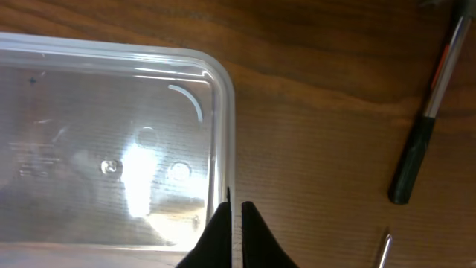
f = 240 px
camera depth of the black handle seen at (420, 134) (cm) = 20.6
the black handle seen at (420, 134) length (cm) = 8.1
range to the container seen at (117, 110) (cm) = 19.9
